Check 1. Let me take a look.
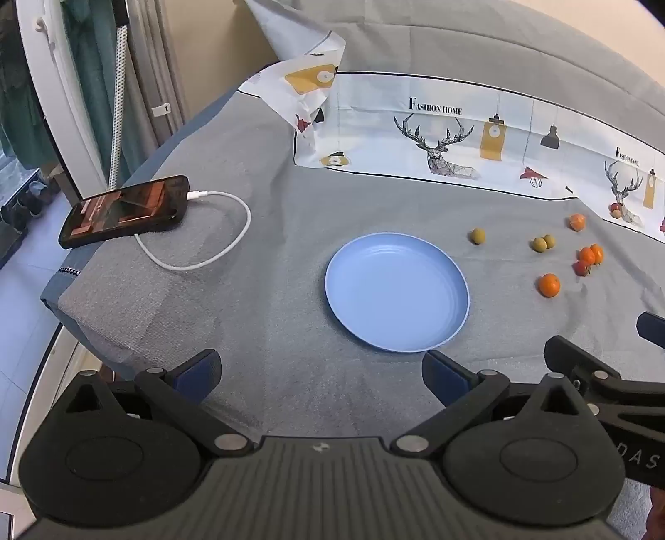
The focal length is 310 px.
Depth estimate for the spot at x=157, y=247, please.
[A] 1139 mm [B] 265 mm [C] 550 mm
B
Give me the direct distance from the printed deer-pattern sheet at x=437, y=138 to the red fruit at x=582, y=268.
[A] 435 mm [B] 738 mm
A
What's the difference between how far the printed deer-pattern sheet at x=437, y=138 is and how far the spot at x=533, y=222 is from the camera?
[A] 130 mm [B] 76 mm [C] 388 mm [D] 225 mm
A
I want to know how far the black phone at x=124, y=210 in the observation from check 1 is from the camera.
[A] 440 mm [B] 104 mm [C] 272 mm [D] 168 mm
C
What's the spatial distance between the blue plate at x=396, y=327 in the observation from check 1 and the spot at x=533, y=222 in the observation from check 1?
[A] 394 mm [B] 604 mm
A
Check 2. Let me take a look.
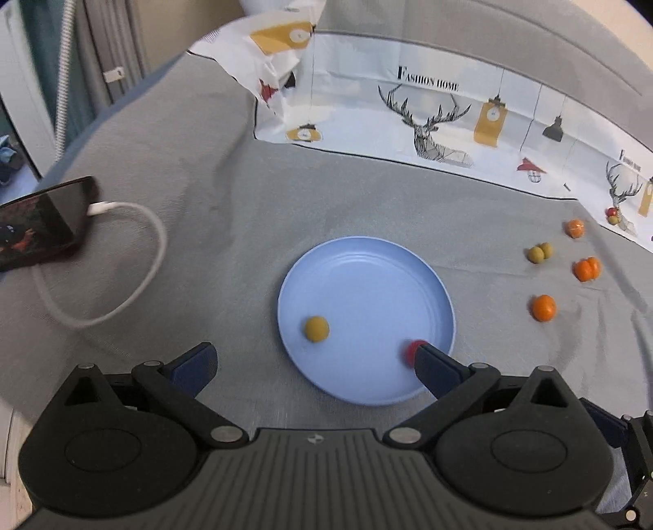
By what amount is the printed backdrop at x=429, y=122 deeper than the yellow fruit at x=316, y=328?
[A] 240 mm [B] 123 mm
A
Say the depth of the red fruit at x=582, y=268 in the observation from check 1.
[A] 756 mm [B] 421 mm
B
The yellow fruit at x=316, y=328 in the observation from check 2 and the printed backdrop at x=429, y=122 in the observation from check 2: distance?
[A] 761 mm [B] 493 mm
B
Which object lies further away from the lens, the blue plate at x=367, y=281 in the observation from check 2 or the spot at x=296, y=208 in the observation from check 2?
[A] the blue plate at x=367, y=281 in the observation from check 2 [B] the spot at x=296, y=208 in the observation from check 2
B
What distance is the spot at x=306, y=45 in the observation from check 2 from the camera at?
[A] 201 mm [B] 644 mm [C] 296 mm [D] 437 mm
D
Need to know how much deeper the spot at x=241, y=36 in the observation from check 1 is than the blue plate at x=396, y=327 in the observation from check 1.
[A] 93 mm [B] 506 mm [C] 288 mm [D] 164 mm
C
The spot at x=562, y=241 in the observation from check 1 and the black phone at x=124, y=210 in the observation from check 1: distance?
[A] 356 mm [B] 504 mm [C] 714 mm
C
